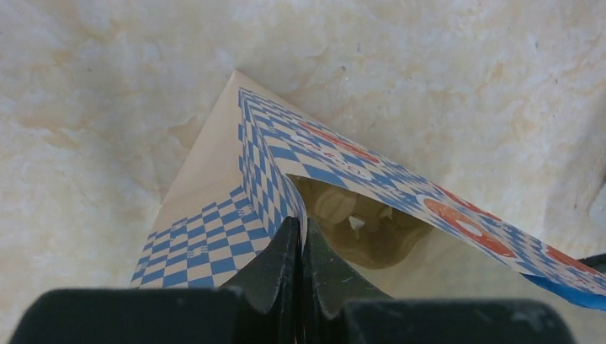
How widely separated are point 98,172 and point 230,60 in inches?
6.40

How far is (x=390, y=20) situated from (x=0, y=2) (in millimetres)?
345

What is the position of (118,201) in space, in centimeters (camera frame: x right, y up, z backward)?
(-17.9, -2.8, -34.9)

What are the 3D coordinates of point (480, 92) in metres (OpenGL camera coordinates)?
(0.205, 0.092, -0.422)

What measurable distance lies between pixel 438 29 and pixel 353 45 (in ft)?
0.32

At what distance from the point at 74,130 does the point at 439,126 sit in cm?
37.6

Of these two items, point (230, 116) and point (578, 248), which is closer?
point (230, 116)

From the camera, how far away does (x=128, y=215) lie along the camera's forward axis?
0.35 metres

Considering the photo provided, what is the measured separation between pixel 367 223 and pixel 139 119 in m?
0.25

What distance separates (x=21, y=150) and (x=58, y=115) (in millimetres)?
45

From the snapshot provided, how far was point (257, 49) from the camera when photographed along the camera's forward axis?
34.9cm

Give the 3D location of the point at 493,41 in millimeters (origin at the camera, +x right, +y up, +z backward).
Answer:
(215, 147, -411)

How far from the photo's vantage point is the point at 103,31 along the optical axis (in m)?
0.31

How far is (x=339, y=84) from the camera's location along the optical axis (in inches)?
14.86

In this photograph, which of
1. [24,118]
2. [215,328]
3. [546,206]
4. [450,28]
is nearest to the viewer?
[215,328]

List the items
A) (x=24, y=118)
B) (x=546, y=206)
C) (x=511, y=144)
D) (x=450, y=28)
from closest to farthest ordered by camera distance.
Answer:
(x=24, y=118) < (x=450, y=28) < (x=511, y=144) < (x=546, y=206)

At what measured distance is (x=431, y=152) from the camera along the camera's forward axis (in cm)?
42.4

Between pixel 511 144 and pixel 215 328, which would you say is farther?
pixel 511 144

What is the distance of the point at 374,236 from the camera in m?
0.39

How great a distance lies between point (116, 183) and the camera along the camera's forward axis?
345 mm

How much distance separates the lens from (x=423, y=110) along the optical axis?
0.41m

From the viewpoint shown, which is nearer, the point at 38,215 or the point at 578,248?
the point at 38,215

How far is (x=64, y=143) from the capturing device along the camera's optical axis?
0.33 m
